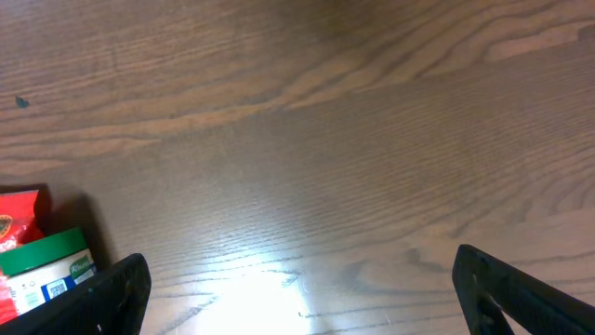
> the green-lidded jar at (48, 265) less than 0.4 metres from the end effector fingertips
yep
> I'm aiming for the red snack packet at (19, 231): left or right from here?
left
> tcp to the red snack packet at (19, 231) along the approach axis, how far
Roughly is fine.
7 inches
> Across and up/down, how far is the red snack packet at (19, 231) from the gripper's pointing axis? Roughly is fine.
11 inches left / 5 inches down
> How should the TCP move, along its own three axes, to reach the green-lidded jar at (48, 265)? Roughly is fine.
9 inches left / 5 inches down / 5 inches forward
